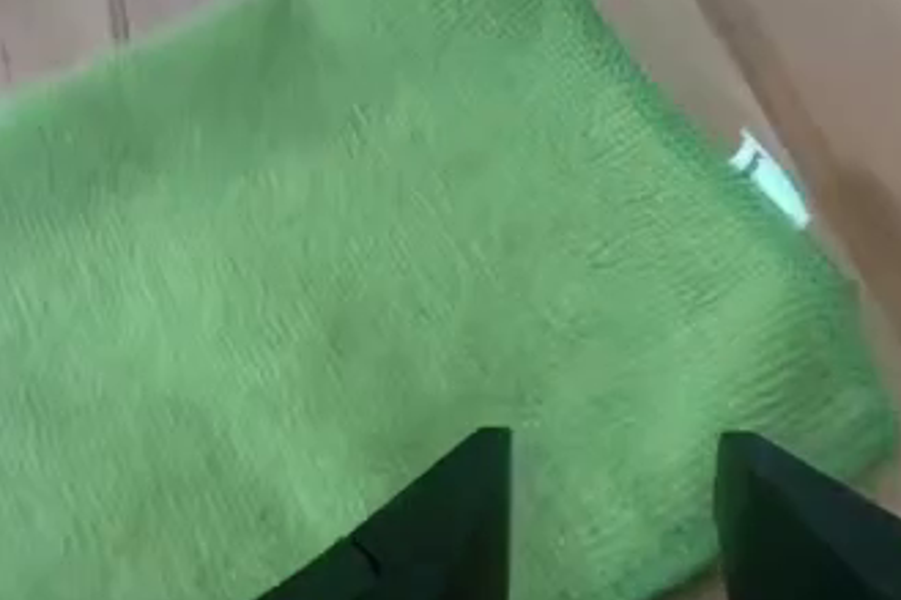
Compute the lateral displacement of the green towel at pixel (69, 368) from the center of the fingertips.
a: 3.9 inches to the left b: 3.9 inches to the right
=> a: 3.9 inches to the left
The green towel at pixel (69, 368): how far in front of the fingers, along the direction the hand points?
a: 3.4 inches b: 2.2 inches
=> b: 2.2 inches
